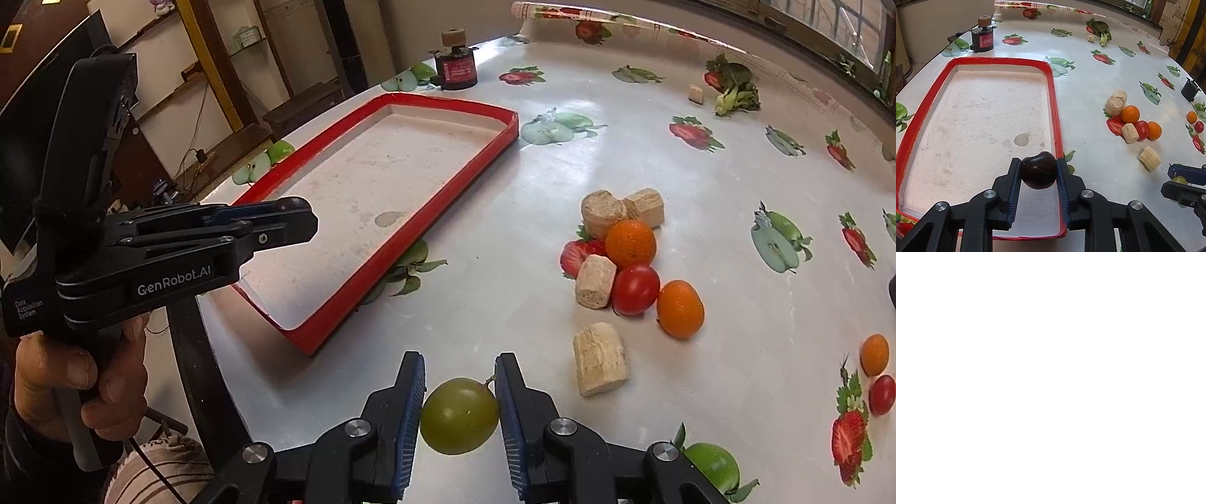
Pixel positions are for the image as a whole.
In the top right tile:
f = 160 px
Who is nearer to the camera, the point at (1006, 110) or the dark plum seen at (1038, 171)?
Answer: The dark plum seen at (1038, 171).
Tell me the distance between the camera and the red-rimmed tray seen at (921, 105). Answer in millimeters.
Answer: Roughly 189 mm.
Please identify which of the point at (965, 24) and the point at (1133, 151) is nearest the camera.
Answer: The point at (1133, 151).
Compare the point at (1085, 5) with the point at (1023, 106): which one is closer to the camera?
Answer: The point at (1023, 106).
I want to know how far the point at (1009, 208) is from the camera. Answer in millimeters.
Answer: Roughly 74 mm.
